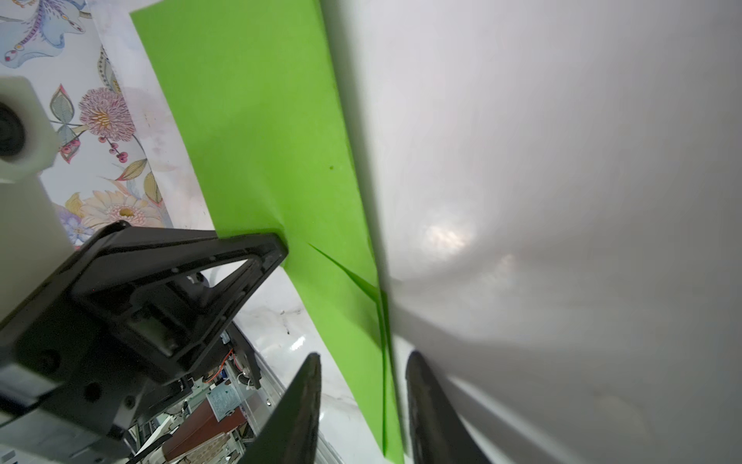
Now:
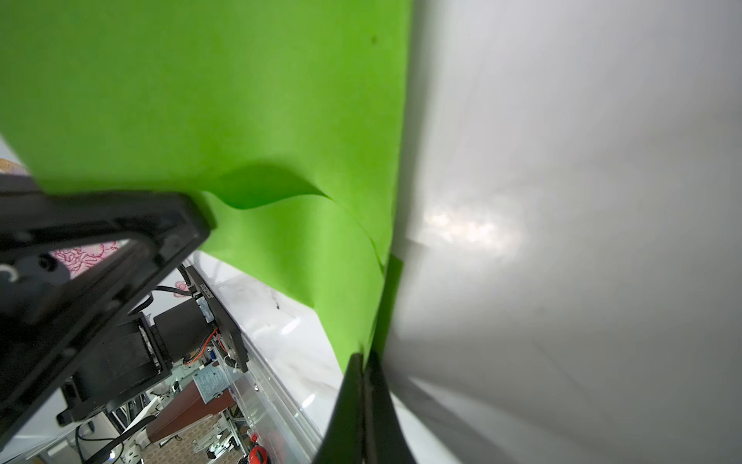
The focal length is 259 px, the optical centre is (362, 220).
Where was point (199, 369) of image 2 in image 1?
[211, 388]
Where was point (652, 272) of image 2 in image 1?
[466, 327]
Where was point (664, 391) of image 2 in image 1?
[483, 384]
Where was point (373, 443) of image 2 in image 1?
on the gripper
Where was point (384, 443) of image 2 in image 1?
on the gripper
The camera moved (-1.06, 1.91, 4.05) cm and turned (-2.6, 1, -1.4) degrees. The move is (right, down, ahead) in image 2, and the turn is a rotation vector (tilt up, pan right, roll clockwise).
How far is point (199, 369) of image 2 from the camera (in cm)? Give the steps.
In image 1: (211, 388)
Lens distortion: small, but non-square pixels can throw off triangulation
Estimated depth ≈ 66.9 cm
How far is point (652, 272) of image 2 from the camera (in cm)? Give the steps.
In image 1: (466, 327)
Lens distortion: small
Without the rotation = (466, 327) rotated by (2.6, -1, 1.4) degrees = (457, 315)
Shift in x = 457 − 652 = -195 px
Pixels from centre = 457 − 362 = 95 px
Depth = (focal length × move right − pixels from centre × move ahead) ÷ shift = (259 × (-1.06) − 95 × 4.05) ÷ (-195) = (-274.54 − 384.75) ÷ (-195) = -659.29 ÷ (-195) = 3.4 cm
